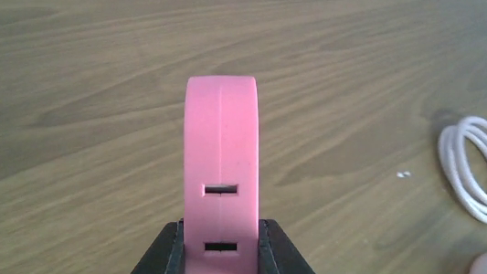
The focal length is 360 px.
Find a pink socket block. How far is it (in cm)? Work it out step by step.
Location: (222, 102)
Edge pixels: (185, 203), (258, 203)
Span in the image = 258 - 185 = 73 px
Real span: about 1.6 cm
Distance = focal length * real span / span in the image = 360 * 1.6 / 73 = 7.9 cm
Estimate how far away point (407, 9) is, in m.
0.43
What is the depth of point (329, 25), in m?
0.35
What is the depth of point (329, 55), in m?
0.33
